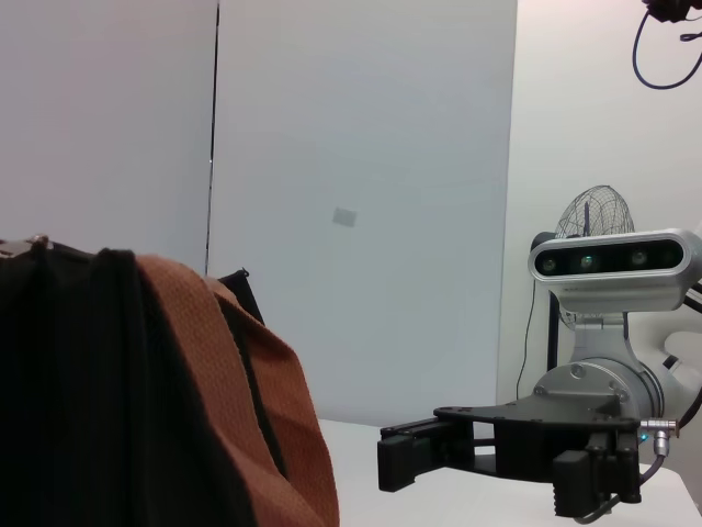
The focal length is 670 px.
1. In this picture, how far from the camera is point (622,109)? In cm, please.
234
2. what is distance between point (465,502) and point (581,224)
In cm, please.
198
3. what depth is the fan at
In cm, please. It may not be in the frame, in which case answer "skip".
238
